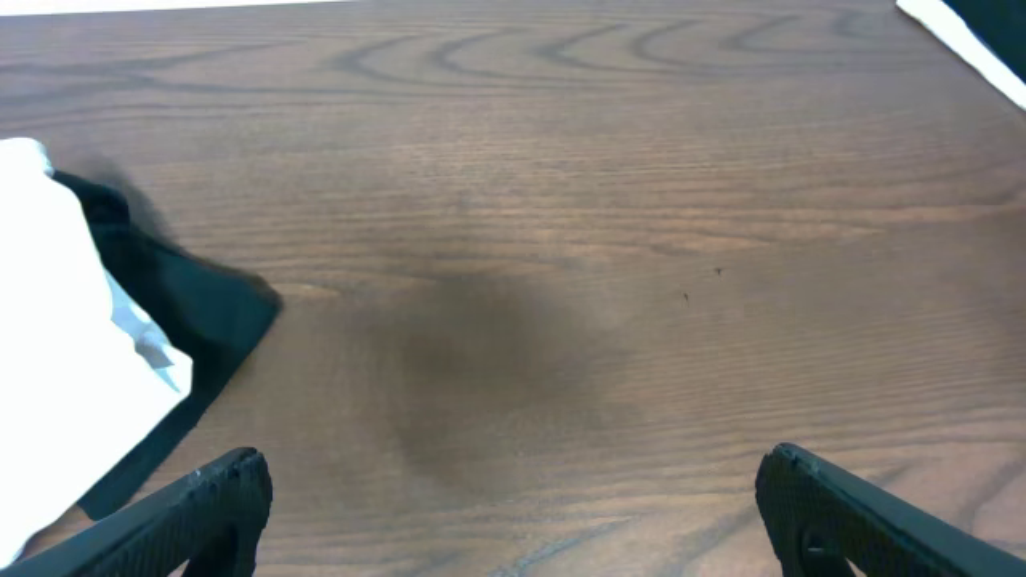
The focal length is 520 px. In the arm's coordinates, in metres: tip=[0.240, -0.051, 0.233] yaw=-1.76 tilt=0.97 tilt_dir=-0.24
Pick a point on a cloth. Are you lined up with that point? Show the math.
Cloth: at (93, 369)
Going straight down, the gripper lands at: (483, 546)
Gap right in the image ≈ -0.192 m
Gap up in the image ≈ 0.069 m
Image right, in the arm's axes = (cos(yaw), sin(yaw)) = (cos(-1.76), sin(-1.76)) = (-0.188, -0.982)
Image up, in the arm's axes = (-sin(yaw), cos(yaw)) = (0.982, -0.188)
Move = gap right * image right + gap up * image up = -0.192 * (-0.188, -0.982) + 0.069 * (0.982, -0.188) = (0.104, 0.176) m
Goal = tip + move = (0.240, -0.051) + (0.104, 0.176) = (0.344, 0.125) m
Length of the move = sqrt(0.104^2 + 0.176^2) = 0.204 m
Lined up (within 0.02 m)? 0.204 >= 0.02, so no
